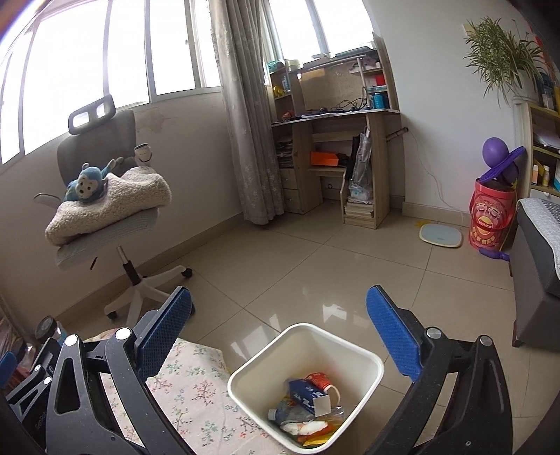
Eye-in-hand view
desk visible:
yes
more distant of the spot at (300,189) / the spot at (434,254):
the spot at (300,189)
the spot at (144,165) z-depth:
79.8 centimeters
